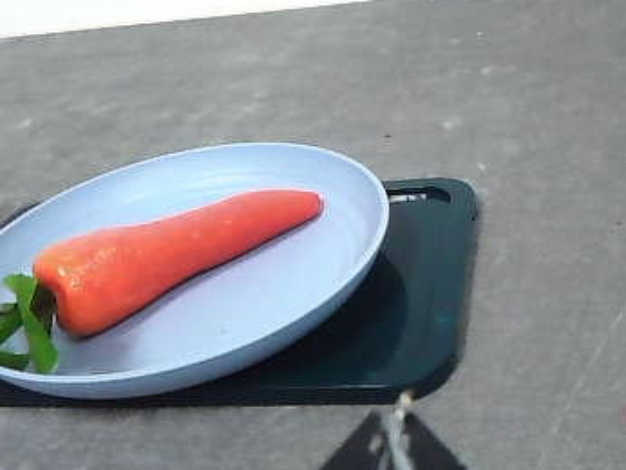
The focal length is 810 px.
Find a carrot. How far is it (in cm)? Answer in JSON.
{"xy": [105, 273], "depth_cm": 34.2}
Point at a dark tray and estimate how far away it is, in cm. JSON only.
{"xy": [389, 342], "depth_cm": 33.0}
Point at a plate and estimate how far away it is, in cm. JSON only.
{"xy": [250, 306], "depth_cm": 36.0}
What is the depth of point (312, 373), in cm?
32.0
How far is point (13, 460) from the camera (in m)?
0.314
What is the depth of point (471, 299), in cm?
35.2
